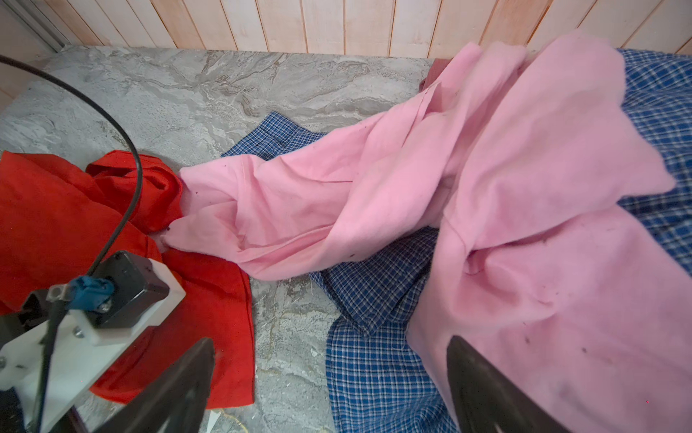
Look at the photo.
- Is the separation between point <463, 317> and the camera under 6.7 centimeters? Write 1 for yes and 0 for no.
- 0
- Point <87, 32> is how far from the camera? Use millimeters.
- 522 millimeters
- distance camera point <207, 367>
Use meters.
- 0.087 meters
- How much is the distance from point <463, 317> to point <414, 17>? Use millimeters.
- 402 millimeters
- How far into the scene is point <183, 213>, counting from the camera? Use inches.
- 11.7 inches
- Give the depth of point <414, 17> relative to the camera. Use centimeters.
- 36.0 centimeters
